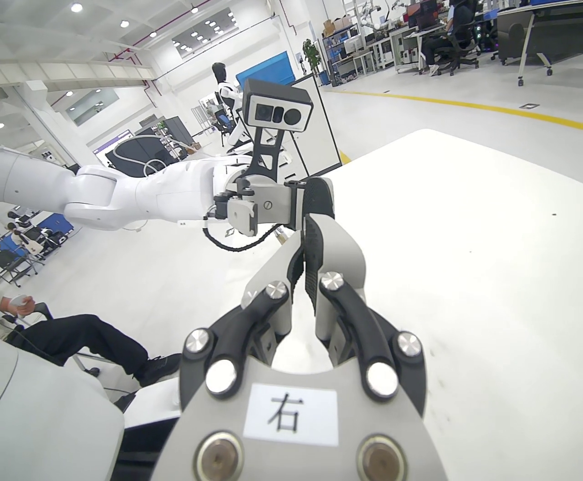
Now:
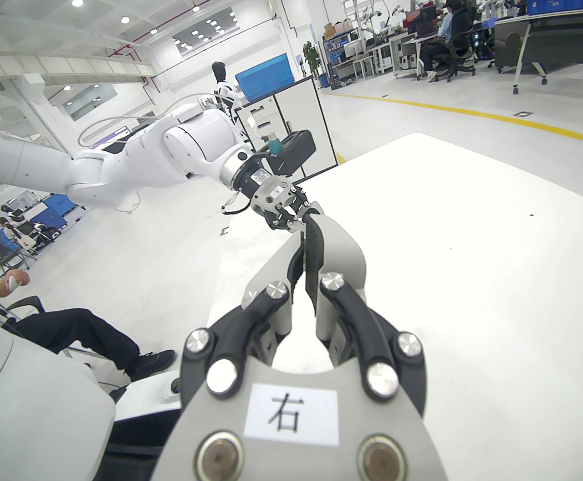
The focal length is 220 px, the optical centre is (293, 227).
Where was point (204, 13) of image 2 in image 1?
[203, 14]
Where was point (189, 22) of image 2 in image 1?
[188, 23]
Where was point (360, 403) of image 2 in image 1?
on the gripper
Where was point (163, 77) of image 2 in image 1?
[164, 80]
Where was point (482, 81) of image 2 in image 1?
[486, 74]
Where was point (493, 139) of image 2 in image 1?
[500, 132]
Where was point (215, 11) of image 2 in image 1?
[214, 11]
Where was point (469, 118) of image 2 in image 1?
[474, 112]
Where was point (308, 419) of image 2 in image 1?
on the gripper
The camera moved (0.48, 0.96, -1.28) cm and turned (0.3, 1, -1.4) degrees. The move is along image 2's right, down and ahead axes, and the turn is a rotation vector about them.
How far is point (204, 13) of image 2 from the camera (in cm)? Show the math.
In image 1: (203, 14)
Lens distortion: too large to triangulate
Estimated depth ≈ 499.9 cm
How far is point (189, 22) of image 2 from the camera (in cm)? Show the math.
In image 1: (188, 23)
Lens distortion: too large to triangulate
Estimated depth ≈ 503.0 cm
